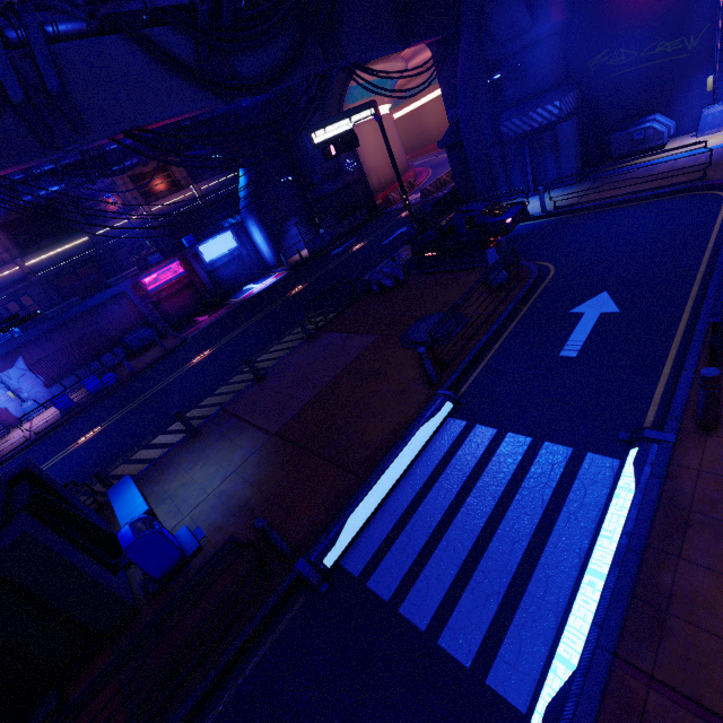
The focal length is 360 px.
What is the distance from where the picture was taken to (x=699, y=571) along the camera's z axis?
4.19 meters

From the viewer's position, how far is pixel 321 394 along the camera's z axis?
11.0 m

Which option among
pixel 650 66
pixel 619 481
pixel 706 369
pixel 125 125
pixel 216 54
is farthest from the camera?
pixel 650 66

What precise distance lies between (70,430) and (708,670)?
944 inches

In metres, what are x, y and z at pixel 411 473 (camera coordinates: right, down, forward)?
(1.02, 2.28, 7.33)

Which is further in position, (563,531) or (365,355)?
(365,355)

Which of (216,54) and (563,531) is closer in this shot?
(563,531)

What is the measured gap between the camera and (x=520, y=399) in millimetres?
7785

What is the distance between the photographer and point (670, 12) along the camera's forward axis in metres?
15.0

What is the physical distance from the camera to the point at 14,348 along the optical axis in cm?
2334

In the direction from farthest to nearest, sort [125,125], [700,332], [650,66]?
1. [650,66]
2. [125,125]
3. [700,332]

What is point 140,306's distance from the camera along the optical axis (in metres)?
27.6

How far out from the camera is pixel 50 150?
28.9 feet

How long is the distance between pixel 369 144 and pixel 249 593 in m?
39.7

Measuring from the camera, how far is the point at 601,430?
6383 mm

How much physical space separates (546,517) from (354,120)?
19471 millimetres

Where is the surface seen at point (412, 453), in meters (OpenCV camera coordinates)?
(1.09, 1.95, 7.64)

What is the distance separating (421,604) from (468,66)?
2299cm

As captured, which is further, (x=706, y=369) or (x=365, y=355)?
(x=365, y=355)

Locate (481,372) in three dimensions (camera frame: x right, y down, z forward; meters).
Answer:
(3.01, 0.27, 9.05)

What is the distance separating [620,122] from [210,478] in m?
24.2

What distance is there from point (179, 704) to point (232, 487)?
4.21 m

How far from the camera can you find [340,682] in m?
4.89
